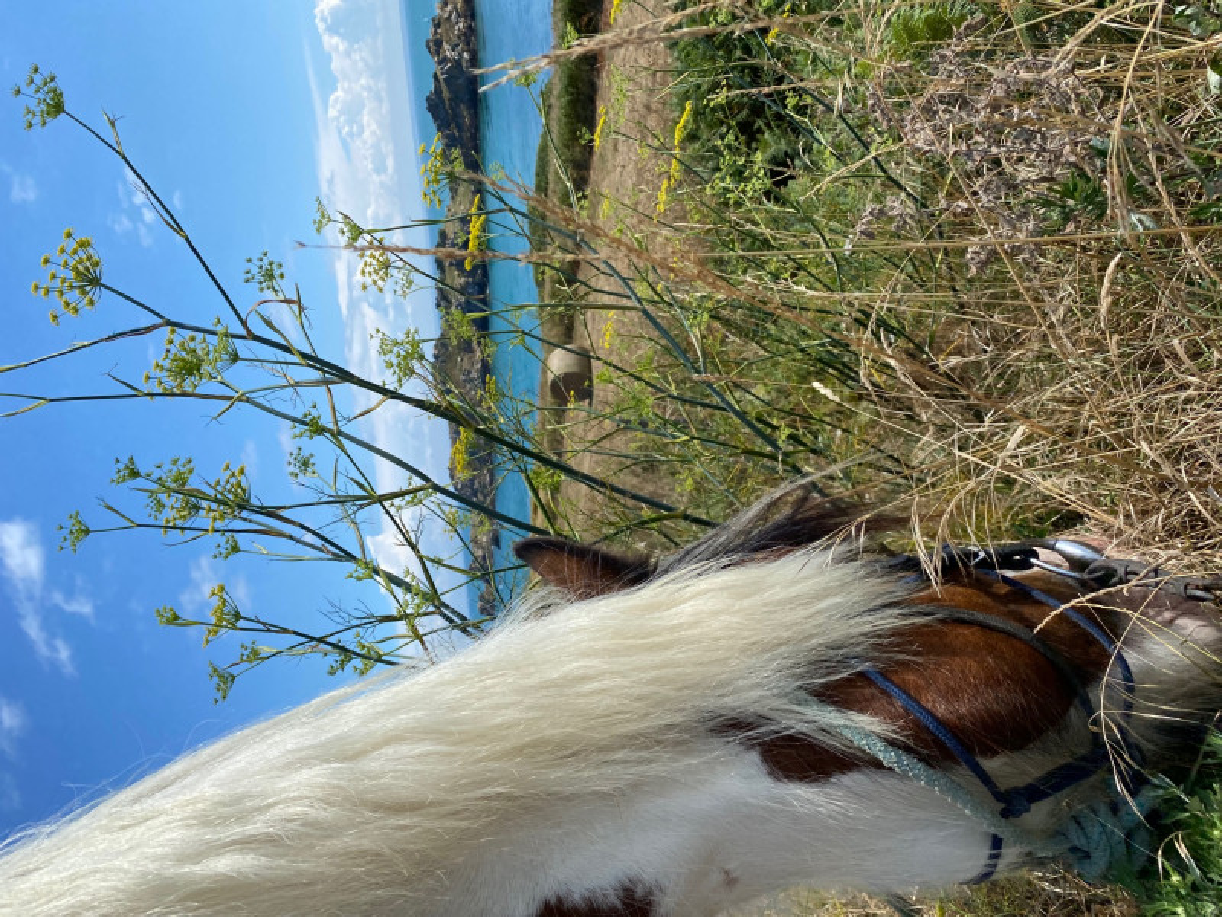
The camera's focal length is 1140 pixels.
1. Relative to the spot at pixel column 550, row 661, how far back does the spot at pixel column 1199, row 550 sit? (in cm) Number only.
15.3
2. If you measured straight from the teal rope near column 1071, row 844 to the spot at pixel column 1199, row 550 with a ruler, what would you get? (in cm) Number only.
27.8
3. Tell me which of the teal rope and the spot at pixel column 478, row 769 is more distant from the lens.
teal rope
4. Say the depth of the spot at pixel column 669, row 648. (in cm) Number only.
85.8
